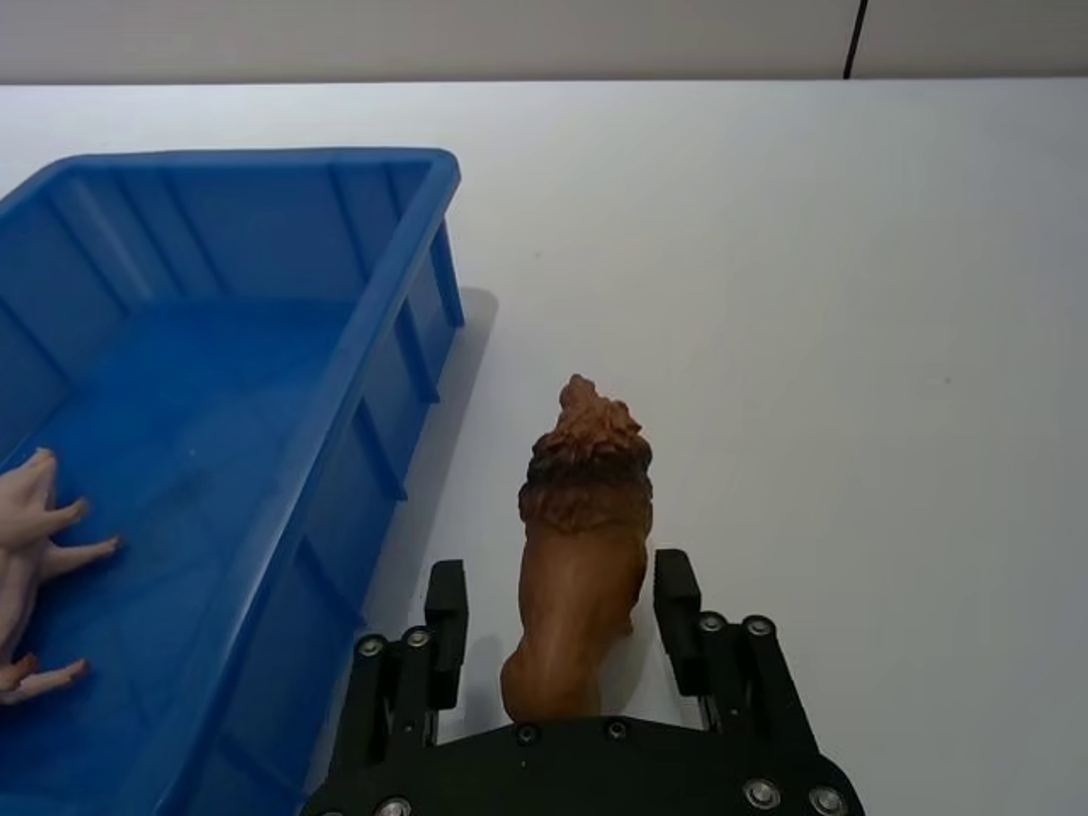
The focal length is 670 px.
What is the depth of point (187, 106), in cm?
50.0
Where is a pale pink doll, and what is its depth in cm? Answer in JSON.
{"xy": [34, 544], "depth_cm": 20.6}
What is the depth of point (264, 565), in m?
0.139
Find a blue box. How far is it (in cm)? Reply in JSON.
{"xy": [366, 461], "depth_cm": 20.4}
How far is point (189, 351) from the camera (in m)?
0.297
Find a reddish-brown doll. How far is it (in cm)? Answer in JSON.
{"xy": [582, 544], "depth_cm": 15.7}
